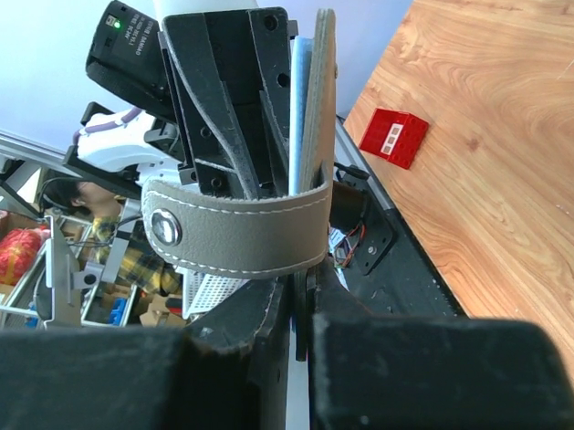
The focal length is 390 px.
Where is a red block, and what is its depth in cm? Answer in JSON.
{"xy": [394, 132], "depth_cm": 49.2}
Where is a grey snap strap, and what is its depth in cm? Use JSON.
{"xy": [225, 237], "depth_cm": 9.1}
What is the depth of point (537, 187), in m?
0.322
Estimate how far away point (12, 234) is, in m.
3.941
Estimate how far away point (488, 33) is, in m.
0.443
